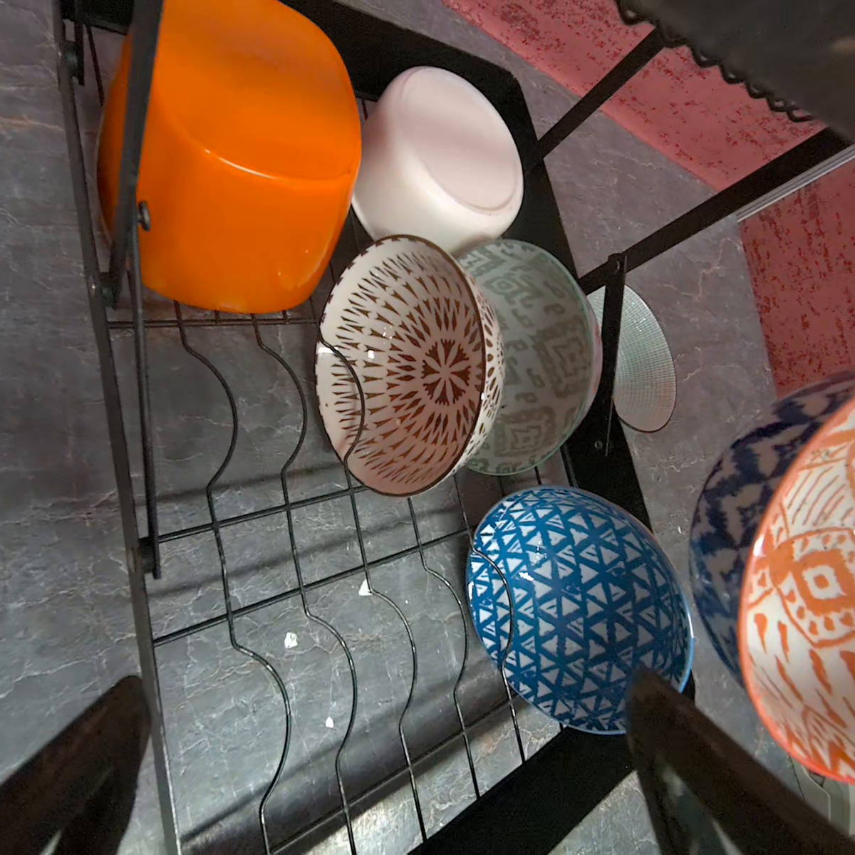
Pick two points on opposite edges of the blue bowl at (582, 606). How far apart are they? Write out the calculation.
Real size ≈ 11.2 cm
Opposite edges: (495, 665), (659, 546)
Size in the image = √((659 − 495)² + (665 − 546)²) = 203 px
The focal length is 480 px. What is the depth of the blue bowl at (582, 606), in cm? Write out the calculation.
Depth = focal length × real size ÷ size in the image = 480 × 11.2 ÷ 203 = 26.5 cm
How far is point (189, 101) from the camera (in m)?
0.17
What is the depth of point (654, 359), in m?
0.39
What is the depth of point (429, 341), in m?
0.27
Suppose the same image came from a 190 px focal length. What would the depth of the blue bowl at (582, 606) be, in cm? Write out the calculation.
Depth = focal length × real size ÷ size in the image = 190 × 11.2 ÷ 203 = 10.5 cm
